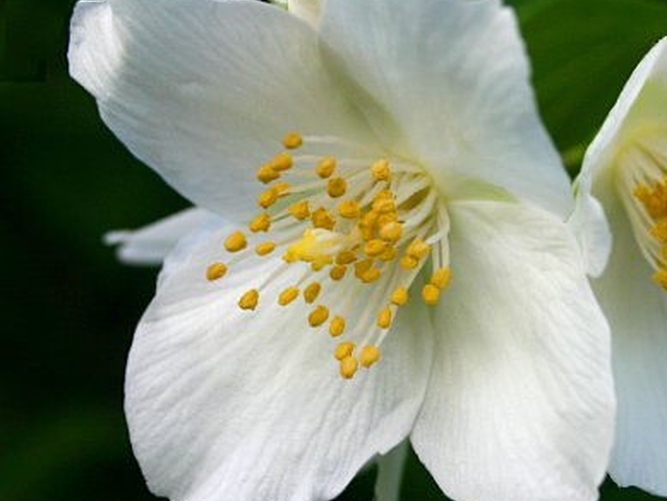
<question>Looking at the picture, what's the actual width of the flower center near (343, 241)? Report lengths in millimetres. Number only.</question>
<answer>15</answer>
<question>At what distance from the camera does the curved petal near (518, 369) appear? Report lengths in millimetres. Number only.</question>
<answer>123</answer>
<question>If you stretched a string from the flower center near (343, 241) straight to the curved petal near (518, 369), how long would it be? Report lengths in millimetres. Number only.</question>
<answer>16</answer>
<question>how far away is the flower center near (343, 241) from the camera in this shot
Report lengths in millimetres. Number only.</question>
<answer>129</answer>
